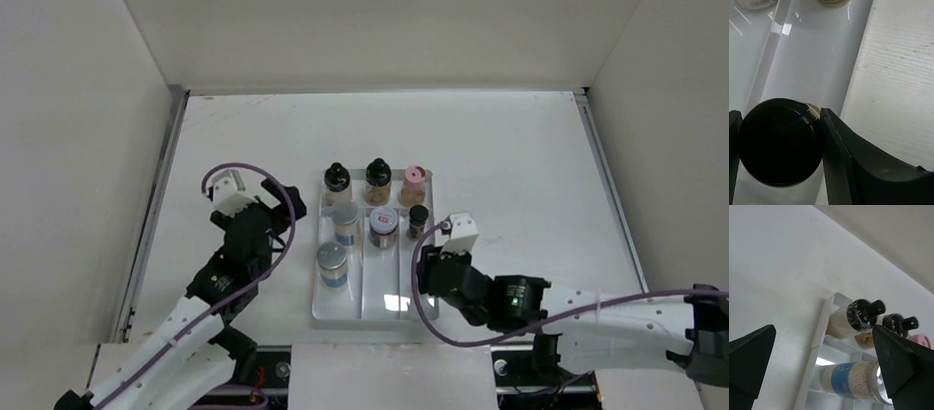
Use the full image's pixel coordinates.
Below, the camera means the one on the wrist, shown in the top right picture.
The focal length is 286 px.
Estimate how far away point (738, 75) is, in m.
0.284
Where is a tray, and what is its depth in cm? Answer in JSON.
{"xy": [804, 40], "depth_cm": 27.6}
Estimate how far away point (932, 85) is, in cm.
25.0
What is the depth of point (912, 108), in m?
0.251
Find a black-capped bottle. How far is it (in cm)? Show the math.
Pixel: (778, 146)
Edges: (781, 98), (781, 188)
Size in the image = 188 - 98 = 90 px
True size ≈ 4.0 cm
Depth = focal length × true size / size in the image = 286 × 4.0 / 90 = 12.7 cm
